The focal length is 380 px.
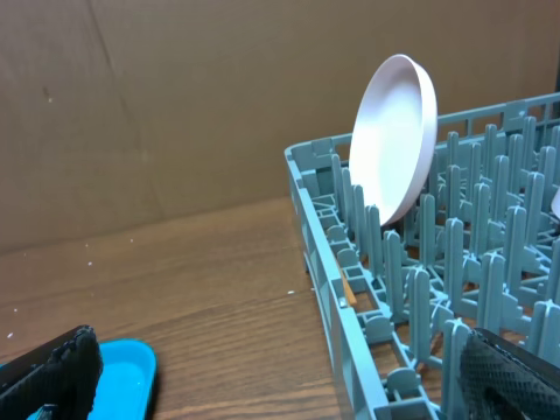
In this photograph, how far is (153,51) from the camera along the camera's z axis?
1.729 ft

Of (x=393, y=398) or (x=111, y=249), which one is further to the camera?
(x=111, y=249)

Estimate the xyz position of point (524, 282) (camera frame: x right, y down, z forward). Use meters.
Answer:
(0.217, 0.065, 0.334)

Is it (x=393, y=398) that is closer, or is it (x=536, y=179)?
(x=393, y=398)

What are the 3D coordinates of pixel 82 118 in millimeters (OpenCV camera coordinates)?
(-293, -136, 557)

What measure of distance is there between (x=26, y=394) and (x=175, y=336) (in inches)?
12.91

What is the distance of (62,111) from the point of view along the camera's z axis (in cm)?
54.9

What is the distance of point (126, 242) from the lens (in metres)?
0.596

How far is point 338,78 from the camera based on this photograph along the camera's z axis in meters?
0.572

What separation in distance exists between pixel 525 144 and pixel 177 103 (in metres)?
0.496

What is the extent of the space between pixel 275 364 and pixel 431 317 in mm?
133

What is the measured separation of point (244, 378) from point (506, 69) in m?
0.600

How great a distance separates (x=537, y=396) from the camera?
6.8 cm

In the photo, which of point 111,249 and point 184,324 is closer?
point 184,324

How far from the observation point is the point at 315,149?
0.542 m

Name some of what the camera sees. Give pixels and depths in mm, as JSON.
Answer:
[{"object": "plate", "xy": [393, 140], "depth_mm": 432}]

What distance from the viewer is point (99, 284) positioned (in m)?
0.494

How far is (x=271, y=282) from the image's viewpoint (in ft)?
1.412
